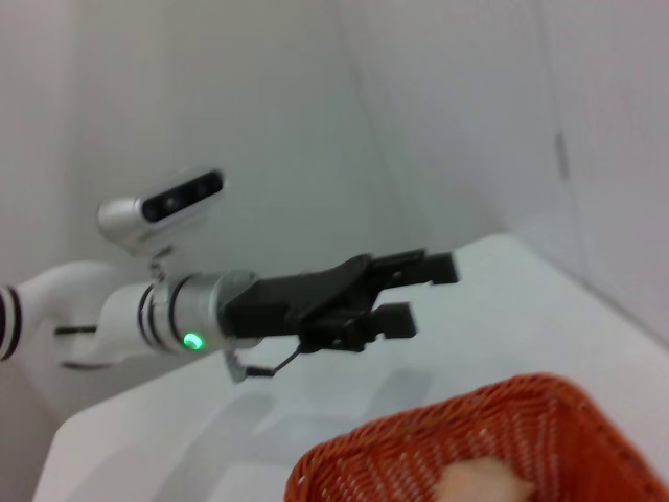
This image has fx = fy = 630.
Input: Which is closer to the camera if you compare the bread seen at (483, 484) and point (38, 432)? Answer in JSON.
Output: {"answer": "bread seen at (483, 484)"}
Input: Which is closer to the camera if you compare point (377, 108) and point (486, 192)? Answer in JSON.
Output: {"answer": "point (486, 192)"}
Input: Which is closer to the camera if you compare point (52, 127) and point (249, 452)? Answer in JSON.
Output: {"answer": "point (249, 452)"}
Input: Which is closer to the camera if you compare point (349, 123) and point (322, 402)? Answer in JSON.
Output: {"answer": "point (322, 402)"}
